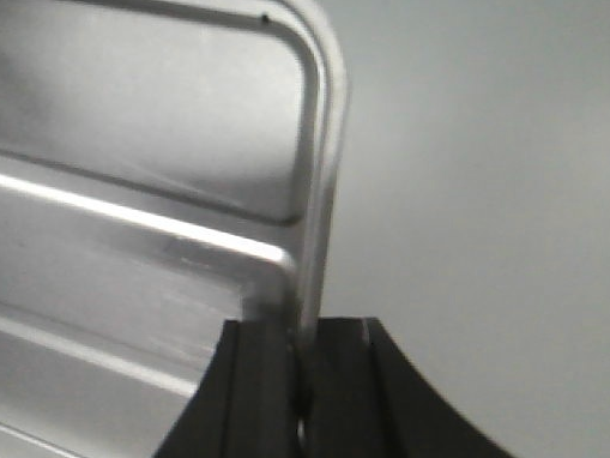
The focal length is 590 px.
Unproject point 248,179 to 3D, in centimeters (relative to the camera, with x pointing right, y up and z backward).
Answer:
(-1.2, 1.1, -12.8)

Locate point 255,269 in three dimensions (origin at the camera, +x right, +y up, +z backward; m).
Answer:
(-0.011, -0.009, -0.132)

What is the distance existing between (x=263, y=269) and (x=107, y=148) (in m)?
0.05

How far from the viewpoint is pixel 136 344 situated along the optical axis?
0.15m

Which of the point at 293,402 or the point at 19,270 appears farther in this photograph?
the point at 19,270

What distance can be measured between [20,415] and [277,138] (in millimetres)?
110

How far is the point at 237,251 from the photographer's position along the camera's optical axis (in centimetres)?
13.2

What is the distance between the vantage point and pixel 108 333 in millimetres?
150

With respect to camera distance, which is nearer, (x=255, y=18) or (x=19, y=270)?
(x=255, y=18)

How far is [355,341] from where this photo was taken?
10.9cm

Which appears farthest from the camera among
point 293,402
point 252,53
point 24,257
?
point 24,257

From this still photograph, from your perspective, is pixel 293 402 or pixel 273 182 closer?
pixel 293 402

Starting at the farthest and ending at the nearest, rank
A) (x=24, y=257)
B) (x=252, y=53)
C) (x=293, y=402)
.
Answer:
1. (x=24, y=257)
2. (x=252, y=53)
3. (x=293, y=402)

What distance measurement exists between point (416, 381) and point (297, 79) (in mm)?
64

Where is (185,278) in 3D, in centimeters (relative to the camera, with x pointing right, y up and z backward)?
(-2.8, -1.2, -13.7)

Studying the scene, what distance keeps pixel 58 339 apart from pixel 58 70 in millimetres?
69

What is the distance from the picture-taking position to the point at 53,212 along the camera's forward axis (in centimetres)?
14.1

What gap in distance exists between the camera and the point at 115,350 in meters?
0.15

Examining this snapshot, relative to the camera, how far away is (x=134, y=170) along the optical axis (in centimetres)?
13.4

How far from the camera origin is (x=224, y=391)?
92 mm

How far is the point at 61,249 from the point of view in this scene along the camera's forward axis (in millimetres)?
143

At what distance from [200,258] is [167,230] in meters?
0.01

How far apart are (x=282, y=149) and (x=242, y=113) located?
0.037 feet
